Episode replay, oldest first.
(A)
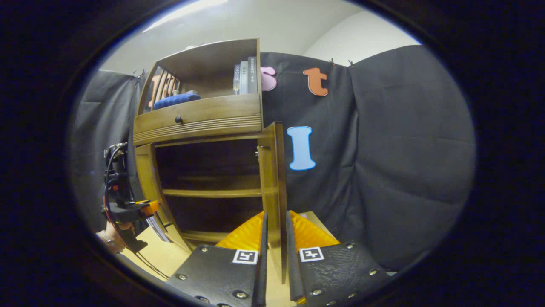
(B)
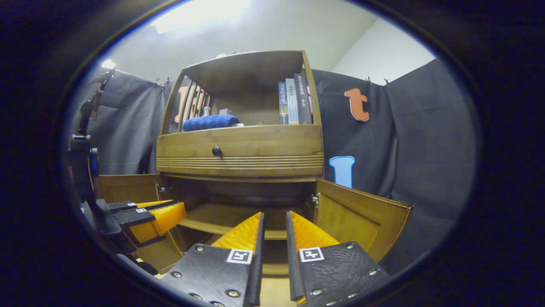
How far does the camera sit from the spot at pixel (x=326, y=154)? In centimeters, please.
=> 75.4cm
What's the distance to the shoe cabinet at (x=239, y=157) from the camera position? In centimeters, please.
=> 34.2cm
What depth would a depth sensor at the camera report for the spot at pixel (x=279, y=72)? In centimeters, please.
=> 56.6cm
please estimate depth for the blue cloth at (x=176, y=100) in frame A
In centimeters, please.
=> 37.6cm
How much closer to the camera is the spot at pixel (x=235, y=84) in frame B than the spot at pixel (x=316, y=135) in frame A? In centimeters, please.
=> 18.2cm
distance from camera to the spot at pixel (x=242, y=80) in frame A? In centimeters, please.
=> 50.3cm
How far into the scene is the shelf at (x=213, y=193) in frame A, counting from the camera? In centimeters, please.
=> 44.6cm
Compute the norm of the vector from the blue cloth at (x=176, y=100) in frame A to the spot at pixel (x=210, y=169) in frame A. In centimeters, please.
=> 47.2cm
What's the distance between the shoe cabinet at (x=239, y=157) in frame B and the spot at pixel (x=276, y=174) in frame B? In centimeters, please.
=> 10.8cm
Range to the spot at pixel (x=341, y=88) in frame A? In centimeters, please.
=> 85.0cm
